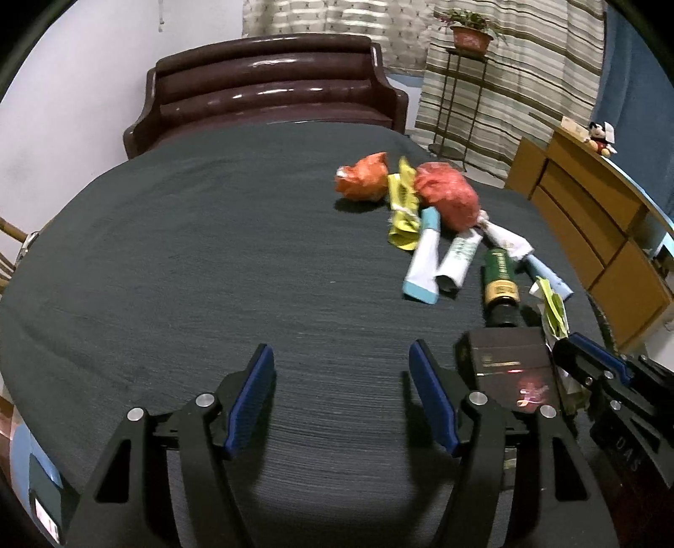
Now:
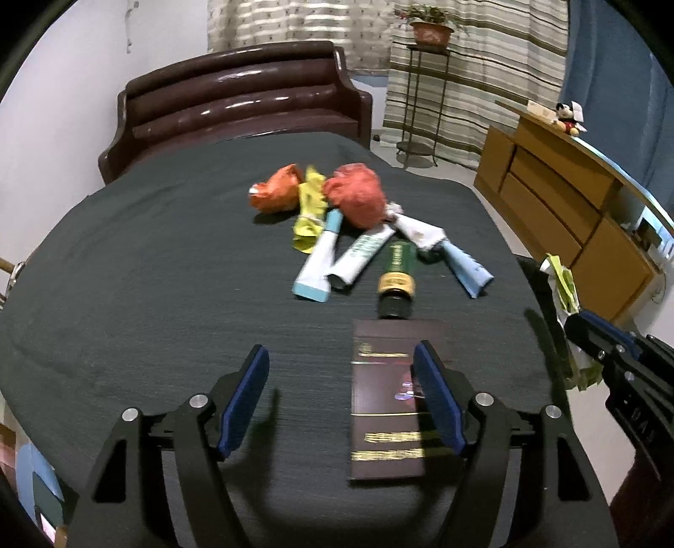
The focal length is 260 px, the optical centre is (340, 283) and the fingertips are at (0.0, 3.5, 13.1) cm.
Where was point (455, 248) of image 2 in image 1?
[538, 261]
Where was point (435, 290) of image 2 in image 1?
[527, 301]
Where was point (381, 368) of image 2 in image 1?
[501, 378]
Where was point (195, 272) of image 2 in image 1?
[274, 257]
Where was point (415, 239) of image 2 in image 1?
[506, 247]
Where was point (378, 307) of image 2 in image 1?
[488, 314]
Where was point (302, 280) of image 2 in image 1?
[411, 278]
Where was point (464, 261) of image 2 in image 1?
[548, 275]
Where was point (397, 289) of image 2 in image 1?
[508, 297]
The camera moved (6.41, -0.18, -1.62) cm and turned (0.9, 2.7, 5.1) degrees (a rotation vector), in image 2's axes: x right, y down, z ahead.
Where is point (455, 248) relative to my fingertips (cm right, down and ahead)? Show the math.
Same point in image 1: (538, 261)
Lens distortion: too large to triangulate
Estimated depth ≈ 19.4 cm
Right of the camera ≈ 9.3 cm
Down from the camera ≈ -2.8 cm
From the fingertips = (right, down, depth) - fingertips = (9.3, -2.8, 19.4) - (0.0, 3.5, 13.1) = (9.3, -6.3, 6.3) cm
Would closing now pinch that exact spot? no
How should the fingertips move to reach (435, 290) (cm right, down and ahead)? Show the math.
Same point in image 1: (527, 301)
Lens distortion: too large to triangulate
Estimated depth ≈ 18.6 cm
Right of the camera ≈ 7.2 cm
Down from the camera ≈ 0.5 cm
From the fingertips = (right, down, depth) - fingertips = (7.2, 0.5, 18.6) - (0.0, 3.5, 13.1) = (7.2, -3.0, 5.5) cm
Would closing now pinch that exact spot? no
